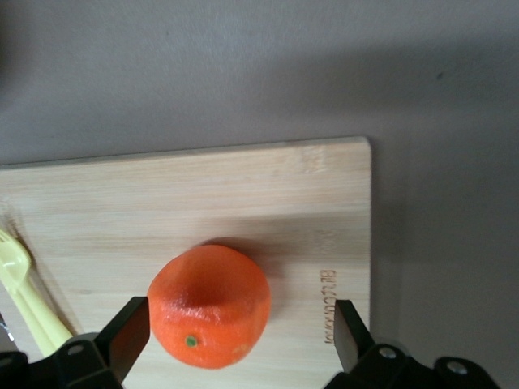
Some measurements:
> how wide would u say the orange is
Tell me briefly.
About 72 millimeters, judging by the image.
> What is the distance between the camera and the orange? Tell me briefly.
Approximately 169 millimeters.
